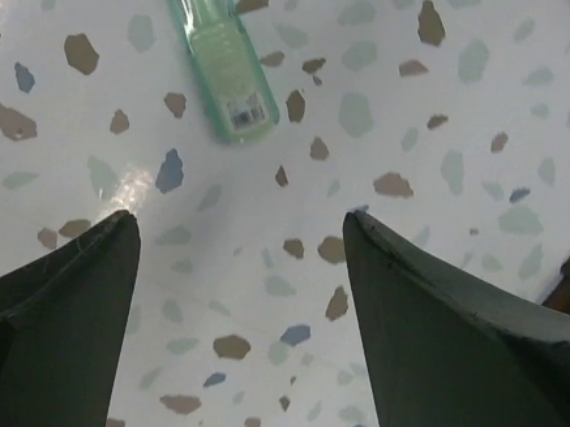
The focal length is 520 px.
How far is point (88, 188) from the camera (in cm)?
21.8
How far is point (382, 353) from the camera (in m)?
0.111
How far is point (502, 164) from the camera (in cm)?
24.7
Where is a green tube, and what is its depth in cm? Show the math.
Pixel: (214, 37)
Endpoints: (187, 42), (240, 21)
Size in pixels = √((240 − 187)² + (42 − 21)²) = 57 px
Real size ≈ 2.2 cm
Distance = focal length × real size / size in pixels = 520 × 2.2 / 57 = 20.1 cm
